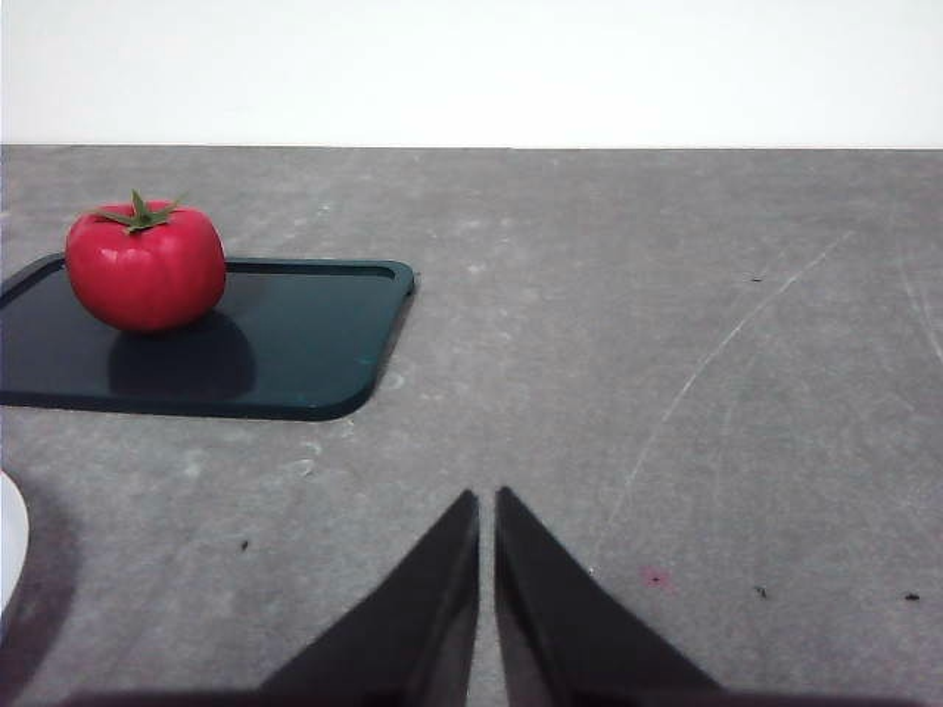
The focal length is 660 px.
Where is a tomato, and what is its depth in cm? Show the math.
Location: (145, 265)
Edge pixels: (119, 204), (174, 326)
Apparent size = √((174 - 119)² + (326 - 204)²) = 134 px
Actual size ≈ 7.7 cm
Distance from the camera = focal length · actual size / apparent size = 660 · 7.7 / 134 = 37.9 cm
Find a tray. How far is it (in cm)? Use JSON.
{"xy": [296, 346], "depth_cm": 37.3}
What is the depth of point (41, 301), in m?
0.426
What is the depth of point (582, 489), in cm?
28.3
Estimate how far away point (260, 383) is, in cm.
34.4
